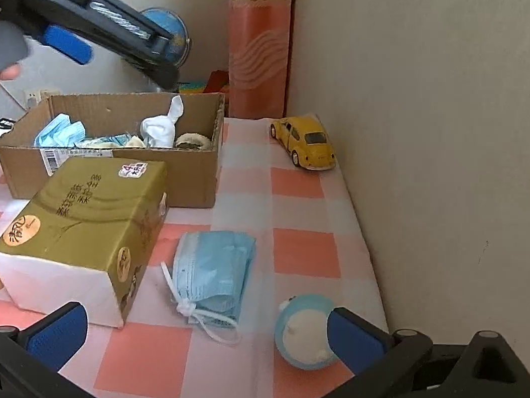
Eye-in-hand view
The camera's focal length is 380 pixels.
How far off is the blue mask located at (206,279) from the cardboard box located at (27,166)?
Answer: Just about 228 millimetres.
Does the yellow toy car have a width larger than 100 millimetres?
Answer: no
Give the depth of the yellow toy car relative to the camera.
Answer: The yellow toy car sits about 412 millimetres away.
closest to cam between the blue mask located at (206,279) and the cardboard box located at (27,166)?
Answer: the blue mask
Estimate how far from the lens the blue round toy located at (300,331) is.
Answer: The depth is 200 millimetres.
